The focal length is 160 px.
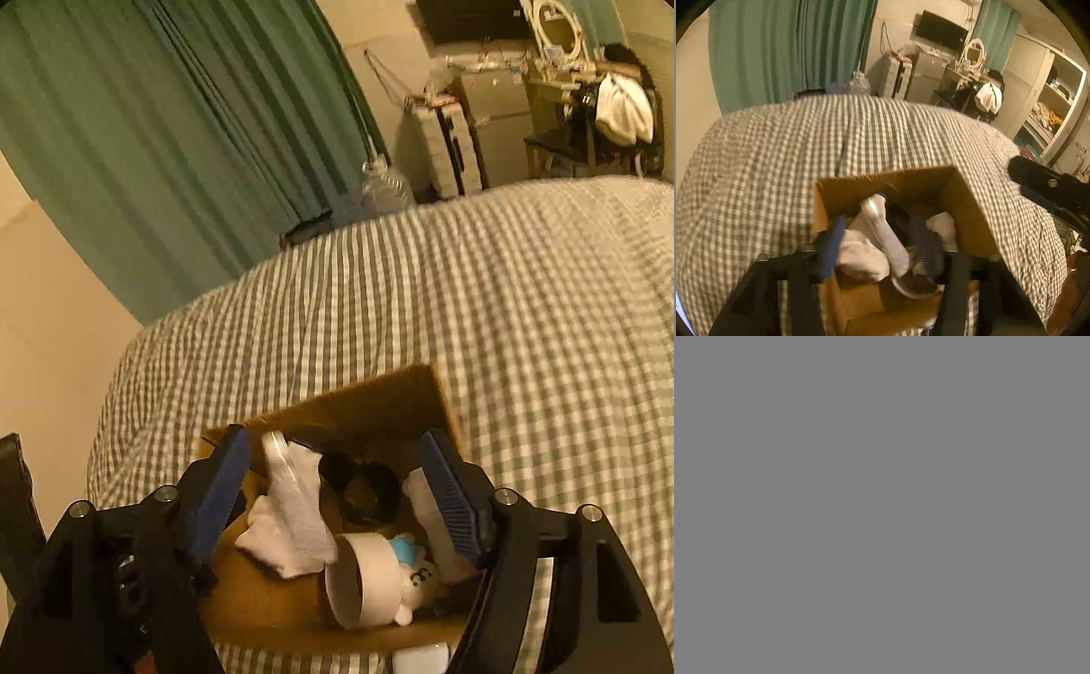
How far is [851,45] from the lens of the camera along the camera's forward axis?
1544 mm

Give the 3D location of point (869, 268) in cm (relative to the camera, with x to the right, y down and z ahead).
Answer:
(-1.6, 12.1, 16.8)

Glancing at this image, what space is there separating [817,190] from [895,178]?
10.5cm

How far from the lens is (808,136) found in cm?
37.3

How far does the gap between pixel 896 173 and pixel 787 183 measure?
0.23m

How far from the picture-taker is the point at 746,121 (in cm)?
33.4

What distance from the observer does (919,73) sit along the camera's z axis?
169.0 cm

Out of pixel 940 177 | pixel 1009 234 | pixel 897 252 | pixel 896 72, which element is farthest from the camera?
pixel 896 72

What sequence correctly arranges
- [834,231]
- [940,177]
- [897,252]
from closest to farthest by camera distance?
1. [834,231]
2. [897,252]
3. [940,177]

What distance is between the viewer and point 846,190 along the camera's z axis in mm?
207

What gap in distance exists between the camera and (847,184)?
201mm

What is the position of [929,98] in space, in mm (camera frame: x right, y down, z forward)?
(637, -956, 1995)

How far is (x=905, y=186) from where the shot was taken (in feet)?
0.79

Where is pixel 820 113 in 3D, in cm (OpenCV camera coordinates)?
(-18.6, -16.8, 43.9)

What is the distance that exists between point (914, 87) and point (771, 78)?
1.61 m

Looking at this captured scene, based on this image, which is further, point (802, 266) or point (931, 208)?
point (931, 208)

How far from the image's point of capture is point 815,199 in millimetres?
166

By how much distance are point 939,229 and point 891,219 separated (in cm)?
8.2

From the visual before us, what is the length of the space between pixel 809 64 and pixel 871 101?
1735 mm

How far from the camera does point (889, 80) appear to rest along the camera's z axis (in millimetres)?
1688

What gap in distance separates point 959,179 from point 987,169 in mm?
307

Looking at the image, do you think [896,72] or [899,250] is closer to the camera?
[899,250]

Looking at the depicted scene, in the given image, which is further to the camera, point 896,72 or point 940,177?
point 896,72
